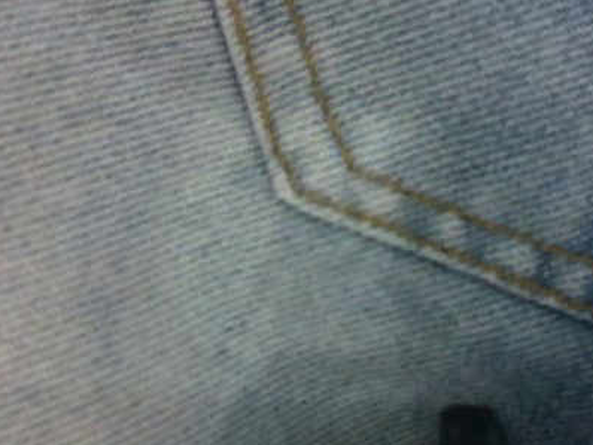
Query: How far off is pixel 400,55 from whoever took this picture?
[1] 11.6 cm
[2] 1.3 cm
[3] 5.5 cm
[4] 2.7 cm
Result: [1] 11.6 cm
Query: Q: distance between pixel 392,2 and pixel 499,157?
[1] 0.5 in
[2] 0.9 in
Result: [2] 0.9 in
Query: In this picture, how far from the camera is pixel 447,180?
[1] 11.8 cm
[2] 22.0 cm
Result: [1] 11.8 cm
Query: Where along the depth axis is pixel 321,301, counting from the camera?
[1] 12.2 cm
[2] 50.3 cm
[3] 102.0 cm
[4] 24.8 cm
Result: [1] 12.2 cm
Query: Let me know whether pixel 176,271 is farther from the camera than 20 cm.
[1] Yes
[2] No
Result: [2] No
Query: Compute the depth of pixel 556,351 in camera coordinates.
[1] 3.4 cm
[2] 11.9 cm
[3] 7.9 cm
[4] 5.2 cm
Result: [2] 11.9 cm
